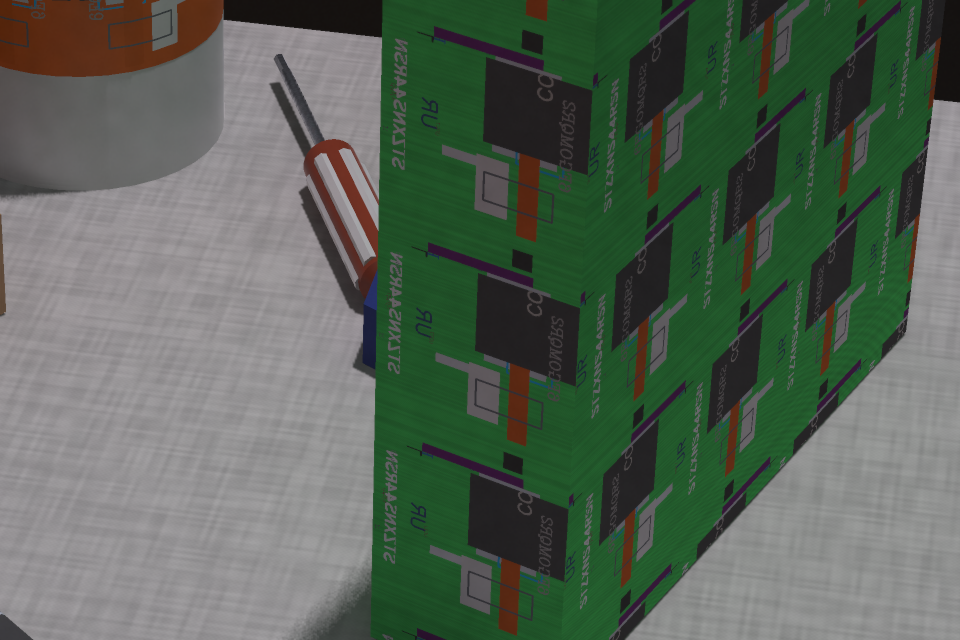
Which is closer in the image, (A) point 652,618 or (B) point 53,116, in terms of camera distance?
(A) point 652,618

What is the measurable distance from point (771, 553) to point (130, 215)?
0.246m

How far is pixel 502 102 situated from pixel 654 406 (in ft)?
0.362

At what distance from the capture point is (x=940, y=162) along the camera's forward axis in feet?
3.599

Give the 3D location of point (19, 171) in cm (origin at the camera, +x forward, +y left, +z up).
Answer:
(106.5, 14.2, 4.6)

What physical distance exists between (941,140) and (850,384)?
15.3cm

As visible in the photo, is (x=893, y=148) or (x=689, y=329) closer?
(x=689, y=329)

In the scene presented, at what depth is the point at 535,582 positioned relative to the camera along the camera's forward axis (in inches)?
33.28

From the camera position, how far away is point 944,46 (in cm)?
146.5

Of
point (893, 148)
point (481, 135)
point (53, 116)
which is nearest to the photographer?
point (481, 135)

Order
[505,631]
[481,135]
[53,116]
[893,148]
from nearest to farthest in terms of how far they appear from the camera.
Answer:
[481,135]
[505,631]
[893,148]
[53,116]

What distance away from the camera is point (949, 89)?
147.5 centimetres

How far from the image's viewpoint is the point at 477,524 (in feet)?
2.777

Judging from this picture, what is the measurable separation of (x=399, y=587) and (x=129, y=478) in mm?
105

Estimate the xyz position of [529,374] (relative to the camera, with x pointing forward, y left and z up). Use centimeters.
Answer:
(81.4, -1.2, -1.3)

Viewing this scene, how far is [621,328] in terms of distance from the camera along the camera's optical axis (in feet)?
2.698

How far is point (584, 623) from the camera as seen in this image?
2.822ft

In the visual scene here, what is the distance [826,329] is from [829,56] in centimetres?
9.4

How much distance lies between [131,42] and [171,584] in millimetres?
208

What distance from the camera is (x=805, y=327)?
935mm

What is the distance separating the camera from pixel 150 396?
974mm

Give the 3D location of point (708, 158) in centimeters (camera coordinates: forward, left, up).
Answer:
(83.7, -5.5, 3.9)
